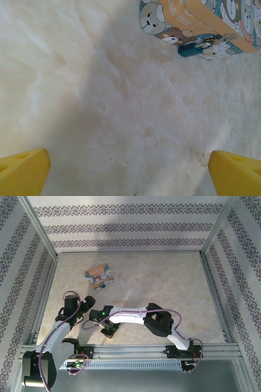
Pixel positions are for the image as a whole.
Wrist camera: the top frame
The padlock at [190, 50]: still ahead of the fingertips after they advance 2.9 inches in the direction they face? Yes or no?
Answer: Yes.
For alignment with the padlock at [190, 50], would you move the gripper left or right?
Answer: right
